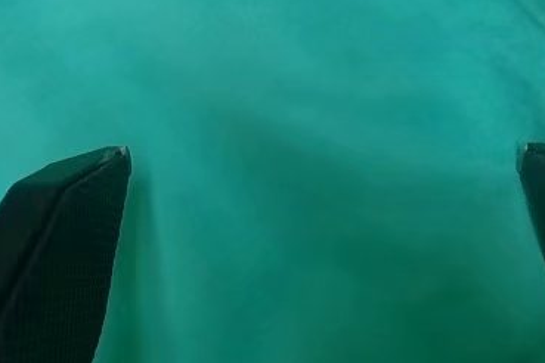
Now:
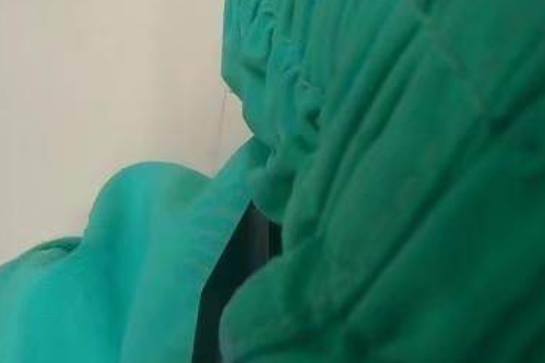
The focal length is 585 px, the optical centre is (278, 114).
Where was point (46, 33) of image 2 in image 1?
out of view
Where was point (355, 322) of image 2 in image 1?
out of view
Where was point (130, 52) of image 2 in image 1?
out of view
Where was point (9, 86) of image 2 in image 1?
out of view
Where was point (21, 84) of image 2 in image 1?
out of view
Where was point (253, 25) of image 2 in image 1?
out of view
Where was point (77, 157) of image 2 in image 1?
out of view
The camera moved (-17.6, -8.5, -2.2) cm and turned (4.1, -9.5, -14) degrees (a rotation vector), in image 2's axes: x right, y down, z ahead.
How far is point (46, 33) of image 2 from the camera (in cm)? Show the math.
Match in image 1: out of view, so can't triangulate
Depth ≈ 37.0 cm
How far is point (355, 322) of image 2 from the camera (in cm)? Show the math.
Match in image 1: out of view, so can't triangulate
Depth ≈ 5.9 cm
